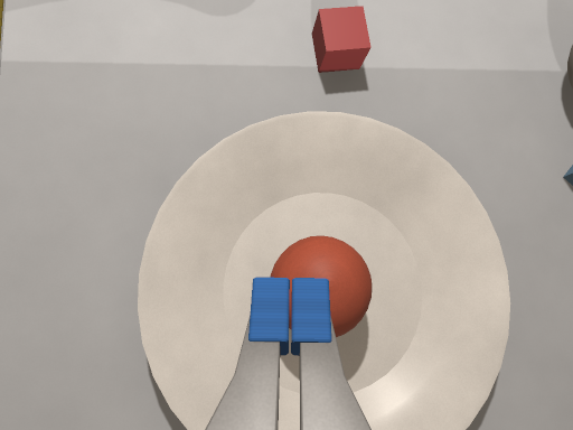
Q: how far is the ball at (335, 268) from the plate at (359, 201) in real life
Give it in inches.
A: 2.9
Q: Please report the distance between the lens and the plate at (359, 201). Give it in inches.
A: 12.2
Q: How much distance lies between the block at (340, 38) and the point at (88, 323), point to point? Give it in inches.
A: 8.5
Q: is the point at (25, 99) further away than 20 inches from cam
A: no
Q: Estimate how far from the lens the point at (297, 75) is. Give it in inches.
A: 12.8
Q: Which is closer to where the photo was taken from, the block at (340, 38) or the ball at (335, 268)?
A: ball
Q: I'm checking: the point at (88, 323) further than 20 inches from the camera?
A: no
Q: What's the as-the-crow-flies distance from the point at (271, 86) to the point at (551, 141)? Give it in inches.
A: 7.3
